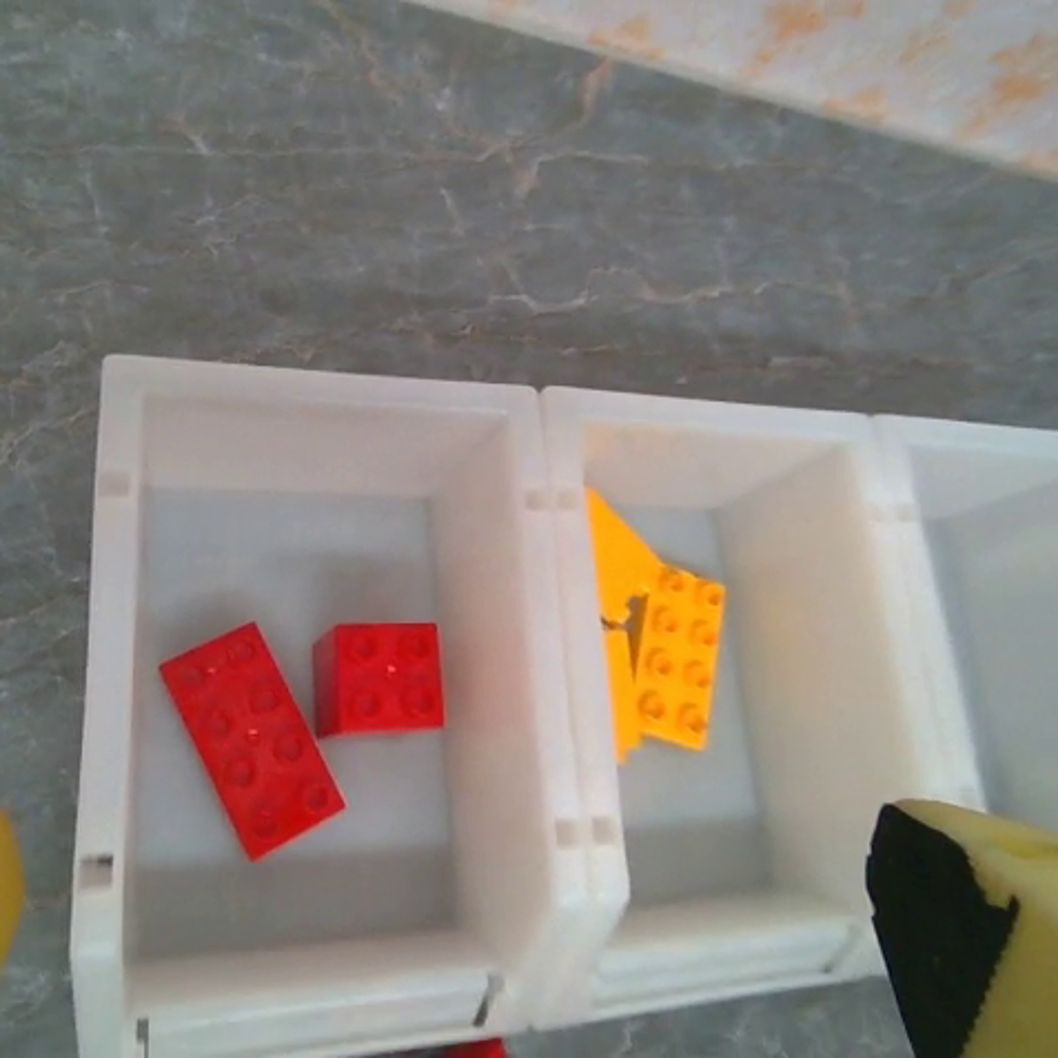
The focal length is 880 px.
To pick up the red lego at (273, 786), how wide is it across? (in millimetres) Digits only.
31
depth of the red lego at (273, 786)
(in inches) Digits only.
10.1
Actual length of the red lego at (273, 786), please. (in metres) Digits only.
0.063
